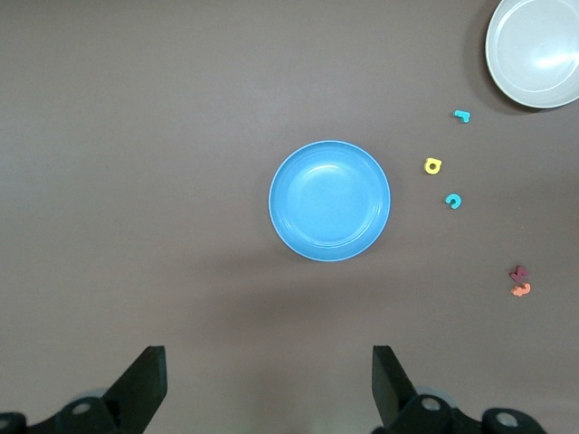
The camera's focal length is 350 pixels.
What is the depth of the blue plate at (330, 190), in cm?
57.0
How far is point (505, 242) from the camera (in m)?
0.606
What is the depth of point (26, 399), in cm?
65.0
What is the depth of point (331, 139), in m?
0.578
